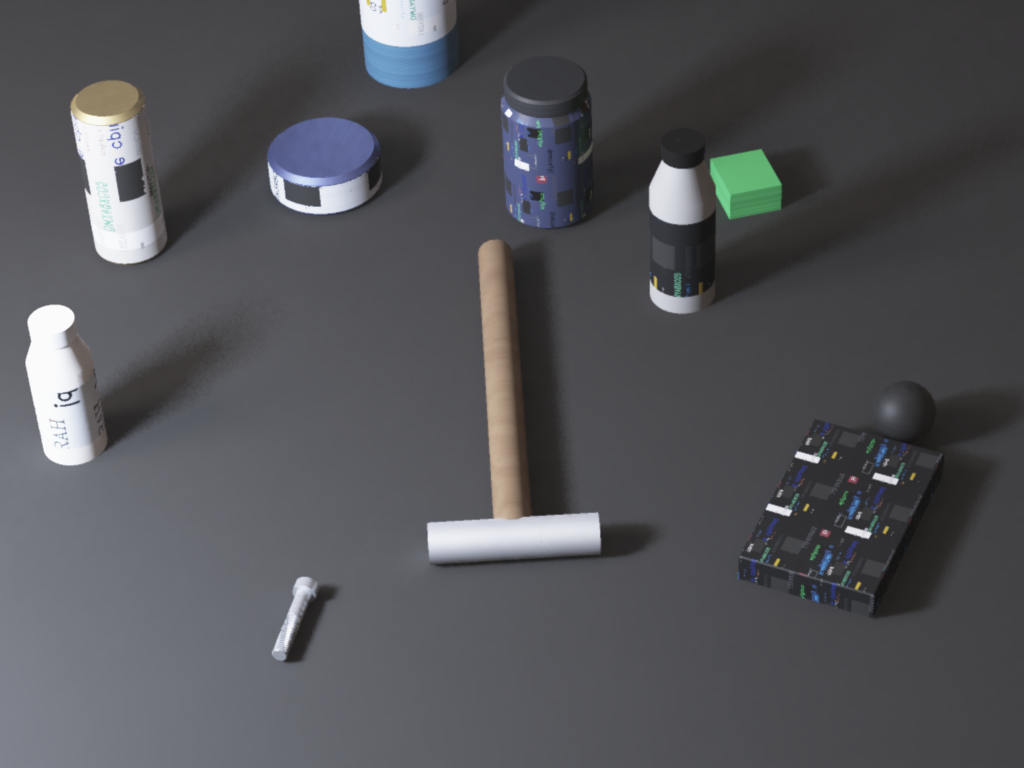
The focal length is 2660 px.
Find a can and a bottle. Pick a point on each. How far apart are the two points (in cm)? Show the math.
Can: pixel (119, 172), depth ≈ 190.8 cm
Bottle: pixel (64, 388), depth ≈ 176.2 cm
Offset in the image plane ≈ 15.5 cm
Depth offset = 190.8 - 176.2 = 14.6 cm
Distance = √(offset in the image plane² + depth offset²) = √(15.5² + 14.6²) = 21.3 cm
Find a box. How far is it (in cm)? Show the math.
Position in the image: (841, 518)
Opposite edges: (778, 485), (906, 548)
Size in the image = √((906 - 778)² + (548 - 485)²) = 143 px
True size ≈ 9.5 cm
Distance = focal length · true size / size in the image = 2660 · 9.5 / 143 = 176.7 cm
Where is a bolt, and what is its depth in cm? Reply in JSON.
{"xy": [295, 615], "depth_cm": 167.6}
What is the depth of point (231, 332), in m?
1.91
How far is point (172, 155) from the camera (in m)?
2.07
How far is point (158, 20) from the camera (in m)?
2.21
